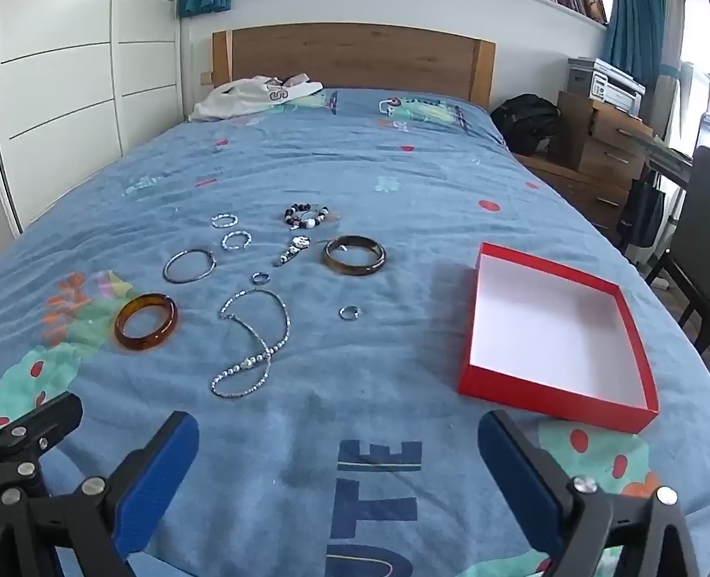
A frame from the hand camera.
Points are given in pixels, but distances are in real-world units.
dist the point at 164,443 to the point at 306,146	87.0cm.
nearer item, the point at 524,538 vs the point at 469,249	The point at 524,538.
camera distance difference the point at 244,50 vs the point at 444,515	133.3cm.
